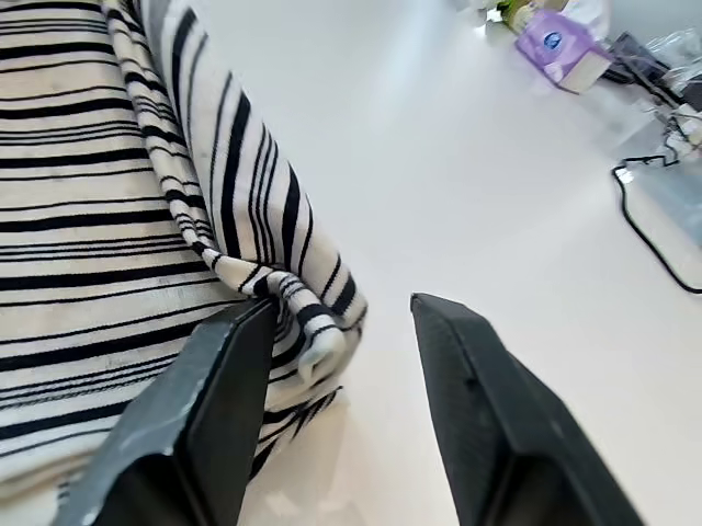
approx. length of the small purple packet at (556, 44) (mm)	155
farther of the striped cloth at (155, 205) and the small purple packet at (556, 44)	small purple packet
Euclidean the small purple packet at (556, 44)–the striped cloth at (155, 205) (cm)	71.1
